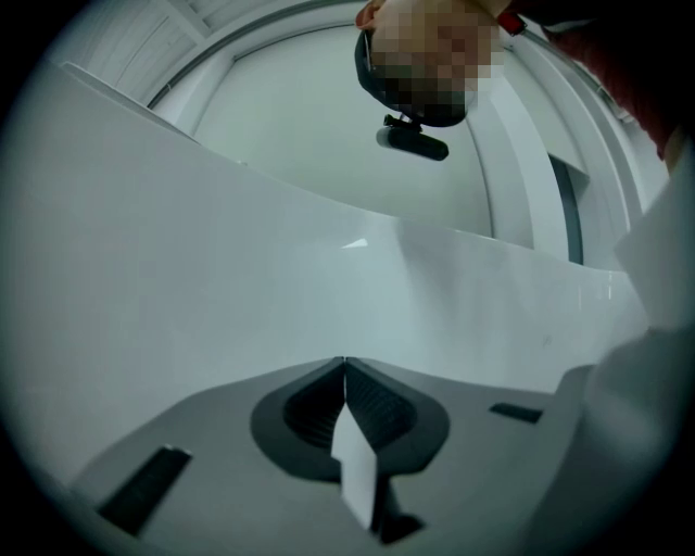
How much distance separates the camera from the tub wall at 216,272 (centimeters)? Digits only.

18.3

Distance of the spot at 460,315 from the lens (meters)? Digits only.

0.278

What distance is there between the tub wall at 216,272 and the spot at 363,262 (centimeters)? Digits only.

21.9

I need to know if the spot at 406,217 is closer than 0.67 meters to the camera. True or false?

True

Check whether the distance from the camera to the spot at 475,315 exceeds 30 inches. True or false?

False

